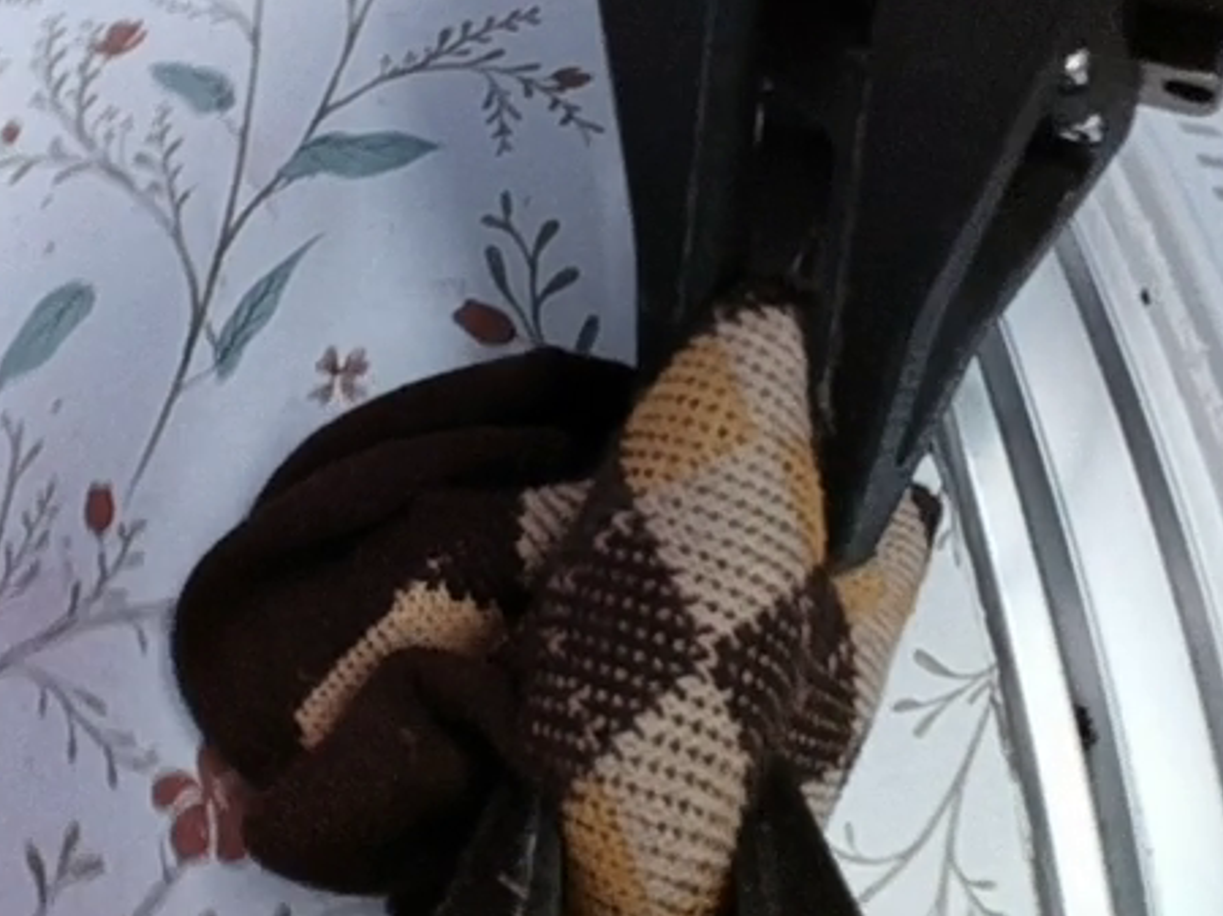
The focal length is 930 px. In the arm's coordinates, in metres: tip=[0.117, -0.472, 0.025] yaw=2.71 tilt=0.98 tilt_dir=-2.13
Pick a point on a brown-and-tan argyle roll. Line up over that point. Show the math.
Brown-and-tan argyle roll: pixel (621, 629)
Where the gripper would land: (649, 793)
Offset right in the picture ≈ -0.007 m
Offset up in the picture ≈ 0.015 m
Picture right, in the arm's axes = (cos(yaw), sin(yaw)) = (cos(2.71), sin(2.71)) = (-0.908, 0.418)
Picture up, in the arm's axes = (-sin(yaw), cos(yaw)) = (-0.418, -0.908)
Move = offset right * picture right + offset up * picture up = -0.007 * (-0.908, 0.418) + 0.015 * (-0.418, -0.908) = (0.000, -0.017) m
Goal = tip + move = (0.117, -0.472) + (0.000, -0.017) = (0.117, -0.489) m
Distance to move = sqrt(0.000^2 + (-0.017)^2) = 0.017 m
Lined up to begin with (within 0.02 m)? 0.017 < 0.02, so yes
